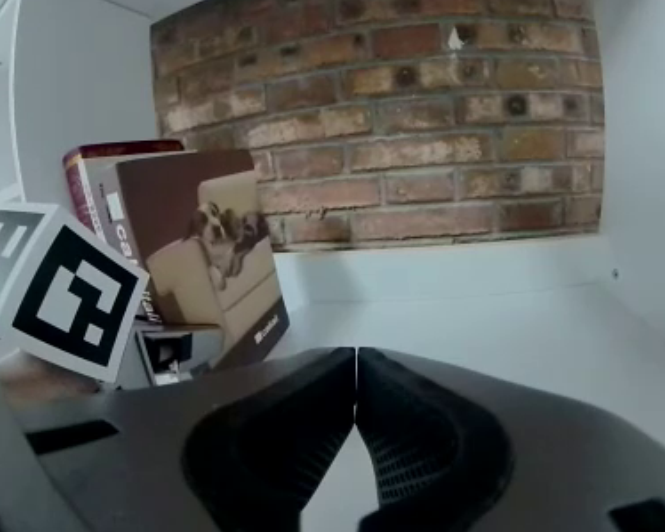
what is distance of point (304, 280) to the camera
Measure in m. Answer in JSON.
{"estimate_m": 0.435}
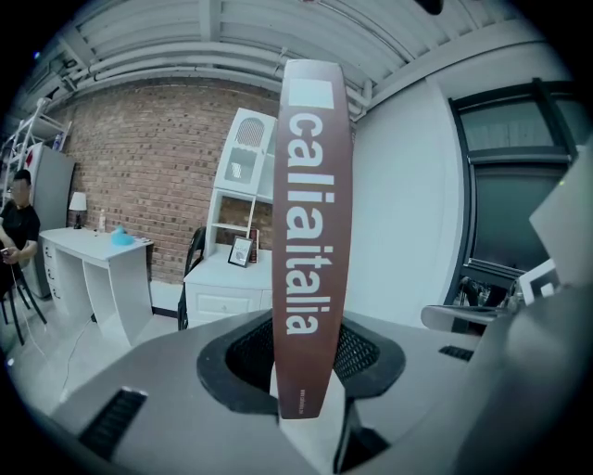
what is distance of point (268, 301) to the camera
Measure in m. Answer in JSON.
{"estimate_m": 0.731}
